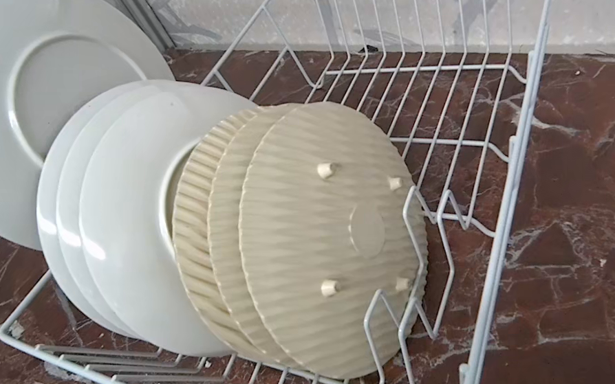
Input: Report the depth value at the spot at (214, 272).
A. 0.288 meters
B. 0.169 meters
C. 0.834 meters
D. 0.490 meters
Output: A
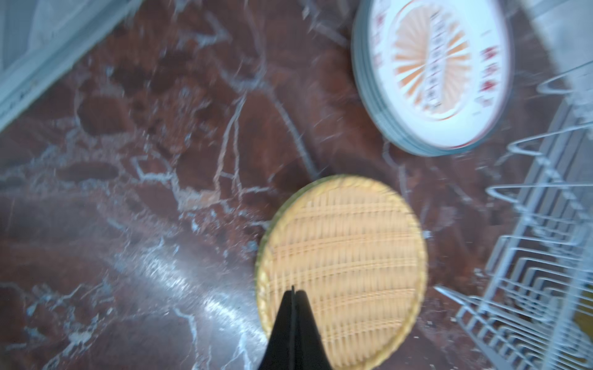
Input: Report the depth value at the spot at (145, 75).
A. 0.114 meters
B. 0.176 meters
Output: B
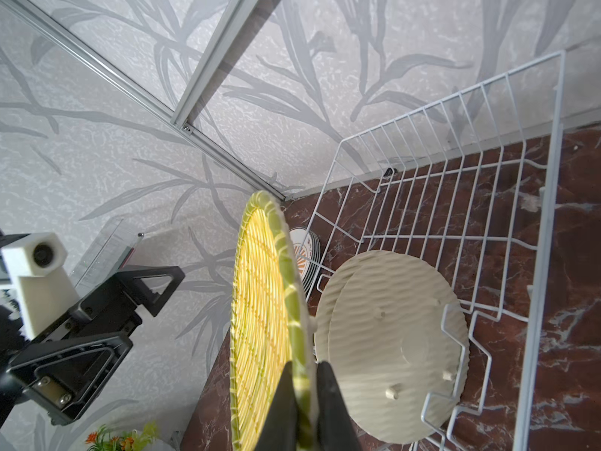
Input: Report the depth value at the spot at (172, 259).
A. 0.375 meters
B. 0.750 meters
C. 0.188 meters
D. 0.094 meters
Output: B
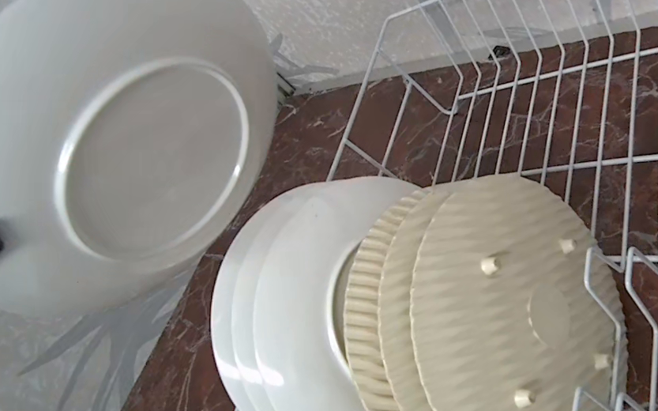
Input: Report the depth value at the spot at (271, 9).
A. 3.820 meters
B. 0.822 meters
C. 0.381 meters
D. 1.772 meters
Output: B
